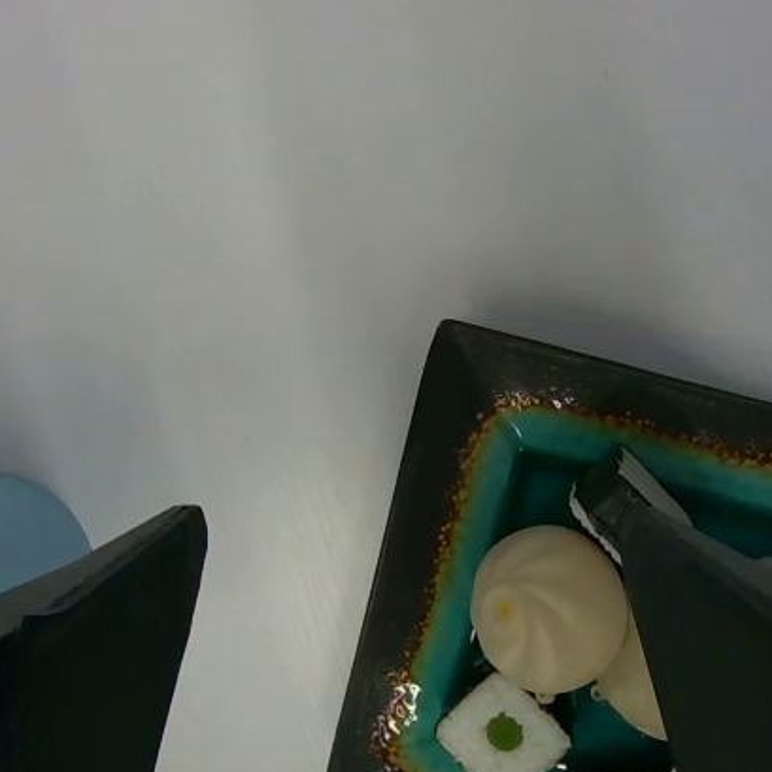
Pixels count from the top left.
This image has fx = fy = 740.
(1) From the jaws, how far left or right is the dark plate at 514,412 (millimeters)? Number only. Count right as positive.
Solution: 39
(2) Give the depth of the dark plate at 514,412 relative to the camera. Give it in millimeters. Number only.
Solution: 283
